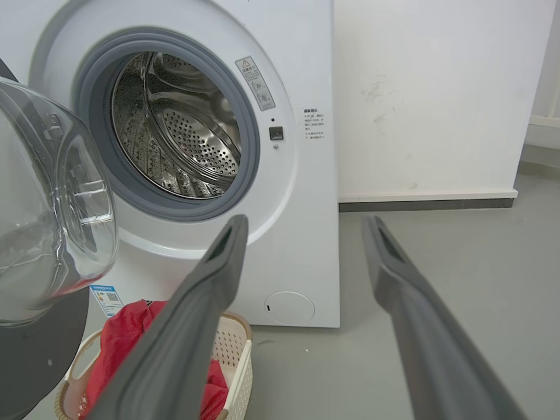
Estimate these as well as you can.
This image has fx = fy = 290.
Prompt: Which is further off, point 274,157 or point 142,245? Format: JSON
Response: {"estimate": "point 142,245"}

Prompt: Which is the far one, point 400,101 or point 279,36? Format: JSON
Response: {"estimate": "point 400,101"}

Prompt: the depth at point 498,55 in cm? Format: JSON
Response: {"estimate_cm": 82.3}

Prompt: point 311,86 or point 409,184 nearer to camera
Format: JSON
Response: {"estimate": "point 311,86"}

